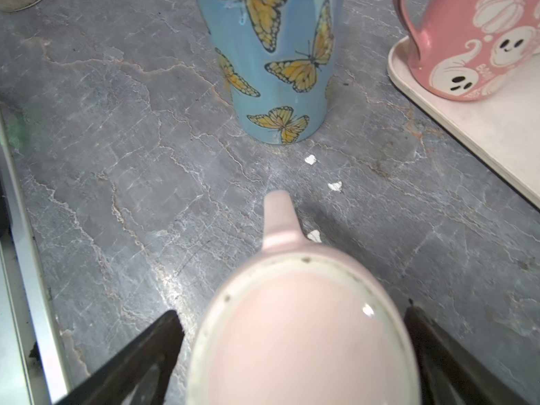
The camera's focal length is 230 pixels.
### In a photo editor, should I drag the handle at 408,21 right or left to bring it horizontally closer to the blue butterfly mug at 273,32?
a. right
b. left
b. left

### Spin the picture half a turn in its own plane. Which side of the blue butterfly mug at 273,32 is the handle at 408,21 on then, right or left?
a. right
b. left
b. left

